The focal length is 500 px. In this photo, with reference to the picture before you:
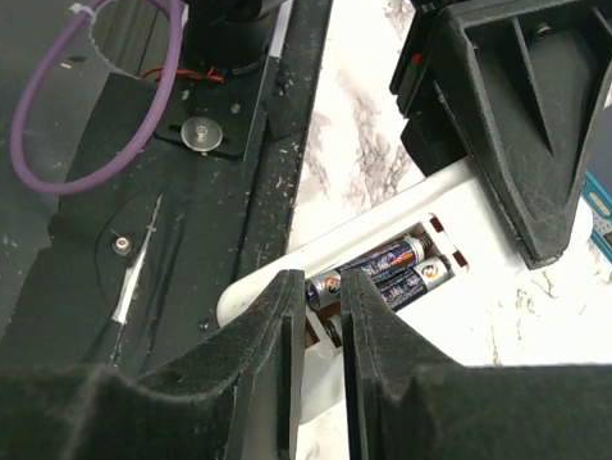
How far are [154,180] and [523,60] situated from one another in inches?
10.77

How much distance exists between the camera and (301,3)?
18.45 inches

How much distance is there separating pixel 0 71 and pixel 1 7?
6.1cm

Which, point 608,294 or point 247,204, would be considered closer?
point 247,204

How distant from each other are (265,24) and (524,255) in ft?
0.976

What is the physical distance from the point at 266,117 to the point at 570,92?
279 millimetres

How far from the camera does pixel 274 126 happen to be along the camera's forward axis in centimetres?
41.4

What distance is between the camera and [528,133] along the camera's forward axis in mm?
162

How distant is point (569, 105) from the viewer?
166mm

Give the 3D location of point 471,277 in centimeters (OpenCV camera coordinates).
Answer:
(5.4, 1.5, 15.9)

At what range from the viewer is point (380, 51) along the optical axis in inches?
18.28

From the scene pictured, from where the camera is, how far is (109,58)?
39.8 cm

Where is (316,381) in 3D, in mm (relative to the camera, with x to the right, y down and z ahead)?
(3, 45, 150)

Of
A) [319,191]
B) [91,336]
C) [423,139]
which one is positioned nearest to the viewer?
[423,139]

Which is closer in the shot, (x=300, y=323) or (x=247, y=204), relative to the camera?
(x=300, y=323)

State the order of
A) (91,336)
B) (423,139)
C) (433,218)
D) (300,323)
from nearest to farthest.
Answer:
(300,323)
(433,218)
(423,139)
(91,336)

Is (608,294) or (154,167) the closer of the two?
(154,167)

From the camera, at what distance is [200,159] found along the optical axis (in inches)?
14.98

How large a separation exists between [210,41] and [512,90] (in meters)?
0.274

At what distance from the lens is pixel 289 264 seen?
0.523ft

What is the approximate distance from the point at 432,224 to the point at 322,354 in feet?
0.178

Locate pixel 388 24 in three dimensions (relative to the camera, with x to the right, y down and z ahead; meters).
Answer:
(0.081, -0.200, 0.480)

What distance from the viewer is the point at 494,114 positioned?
163mm
